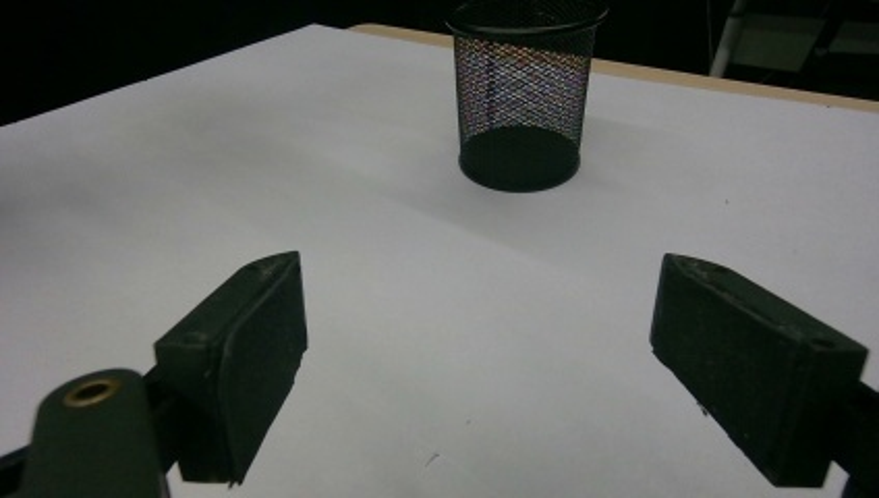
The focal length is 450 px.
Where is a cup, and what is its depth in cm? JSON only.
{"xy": [523, 38], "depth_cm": 22.4}
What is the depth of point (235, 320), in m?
0.068
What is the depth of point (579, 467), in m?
0.158
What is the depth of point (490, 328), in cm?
20.7
